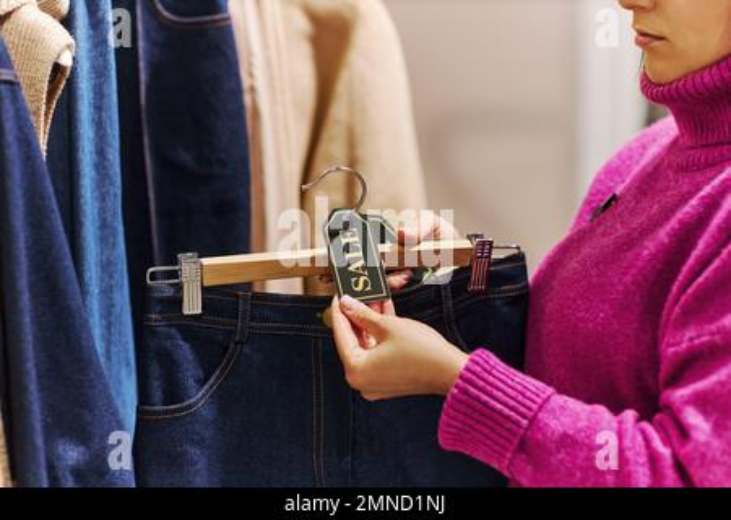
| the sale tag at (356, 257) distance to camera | 1.3 meters |
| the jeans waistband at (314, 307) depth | 1.3 meters |
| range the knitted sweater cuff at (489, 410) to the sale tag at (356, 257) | 0.2 meters |
